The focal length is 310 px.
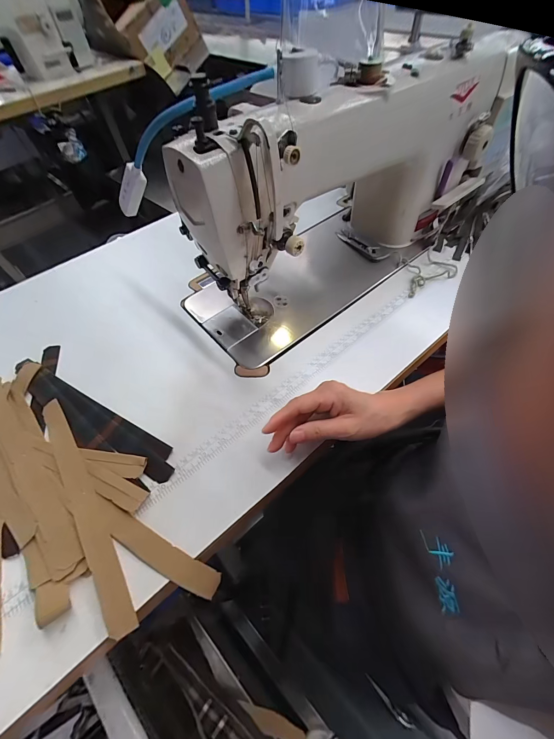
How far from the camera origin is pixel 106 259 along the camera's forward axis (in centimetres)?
53.5

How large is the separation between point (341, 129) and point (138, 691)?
71.7 centimetres

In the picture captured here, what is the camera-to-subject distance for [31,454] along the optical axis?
0.338 meters

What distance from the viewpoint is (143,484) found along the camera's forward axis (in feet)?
1.047

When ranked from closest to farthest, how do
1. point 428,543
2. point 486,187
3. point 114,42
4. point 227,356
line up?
point 428,543
point 227,356
point 486,187
point 114,42

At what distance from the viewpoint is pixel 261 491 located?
315 millimetres

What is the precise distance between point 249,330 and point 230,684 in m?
0.479

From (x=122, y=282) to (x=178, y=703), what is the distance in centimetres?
59.0

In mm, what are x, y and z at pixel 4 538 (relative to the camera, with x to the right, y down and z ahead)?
(-260, 161, 296)

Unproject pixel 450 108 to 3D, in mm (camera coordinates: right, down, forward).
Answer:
(221, -334, 396)

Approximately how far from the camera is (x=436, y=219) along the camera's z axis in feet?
1.728

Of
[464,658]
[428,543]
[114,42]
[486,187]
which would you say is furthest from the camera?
[114,42]

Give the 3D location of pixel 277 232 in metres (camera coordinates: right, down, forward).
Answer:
(0.000, -0.154, 0.347)

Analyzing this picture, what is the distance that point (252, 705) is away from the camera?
0.402 metres

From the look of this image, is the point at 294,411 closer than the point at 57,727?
Yes

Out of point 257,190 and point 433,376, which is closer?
point 257,190

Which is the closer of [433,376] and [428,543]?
[428,543]

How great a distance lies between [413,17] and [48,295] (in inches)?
57.91

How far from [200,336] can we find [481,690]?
1.311 feet

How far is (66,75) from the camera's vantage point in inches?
46.98

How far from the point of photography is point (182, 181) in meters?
0.283

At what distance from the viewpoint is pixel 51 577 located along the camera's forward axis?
27.1 cm

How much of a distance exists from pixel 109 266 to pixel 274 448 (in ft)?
1.464
